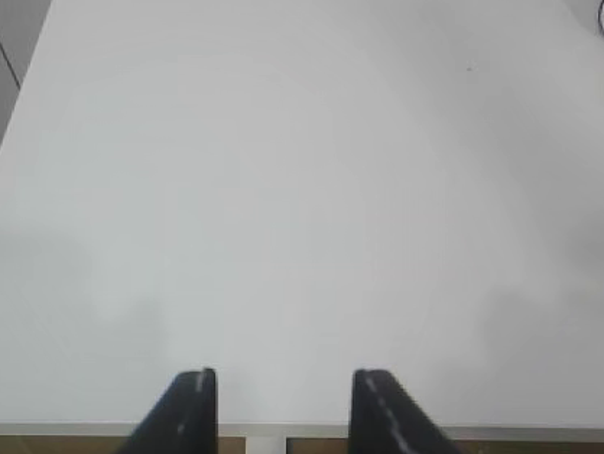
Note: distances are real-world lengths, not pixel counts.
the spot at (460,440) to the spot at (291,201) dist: 15.9 centimeters
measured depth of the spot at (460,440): 34.9 centimeters
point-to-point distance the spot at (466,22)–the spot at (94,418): 35.4 centimeters
